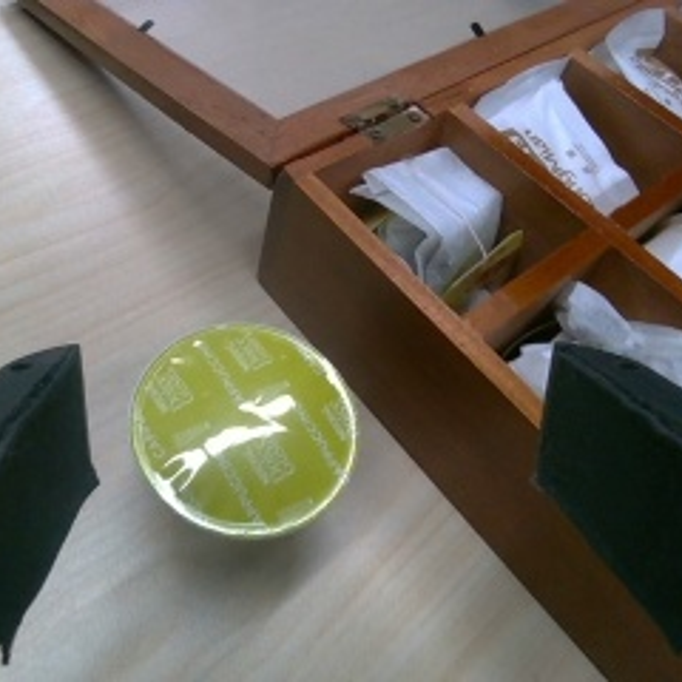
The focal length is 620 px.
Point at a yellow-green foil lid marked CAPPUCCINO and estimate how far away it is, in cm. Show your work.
Position in the image: (242, 407)
Opposite edges: (134, 430), (356, 430)
Size in pixels = 356 - 134 = 222 px
Physical size ≈ 5.1 cm
Distance = focal length × physical size / size in pixels = 620 × 5.1 / 222 = 14.2 cm
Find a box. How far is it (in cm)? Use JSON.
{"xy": [419, 353], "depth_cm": 15.4}
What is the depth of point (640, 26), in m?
0.23
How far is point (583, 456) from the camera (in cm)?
8.4
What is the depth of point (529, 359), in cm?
15.9
